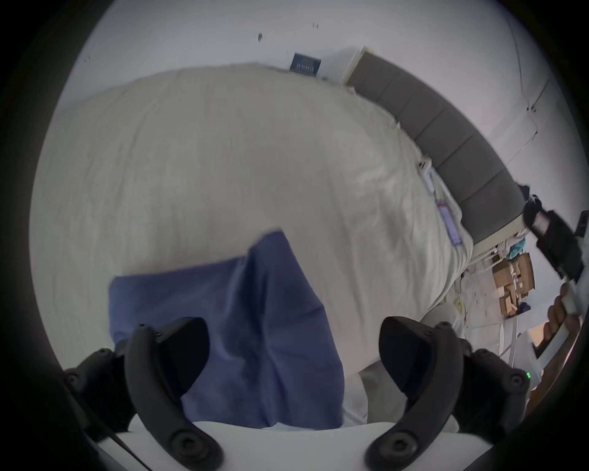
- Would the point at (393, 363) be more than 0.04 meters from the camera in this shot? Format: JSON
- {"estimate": true}
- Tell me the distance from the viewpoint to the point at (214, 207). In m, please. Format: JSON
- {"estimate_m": 0.211}
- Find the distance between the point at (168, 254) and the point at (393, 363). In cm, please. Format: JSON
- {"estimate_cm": 22.8}
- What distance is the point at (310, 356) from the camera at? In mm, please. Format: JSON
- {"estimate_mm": 174}
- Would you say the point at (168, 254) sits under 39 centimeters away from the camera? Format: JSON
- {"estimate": true}
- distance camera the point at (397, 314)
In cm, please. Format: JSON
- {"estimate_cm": 24.0}
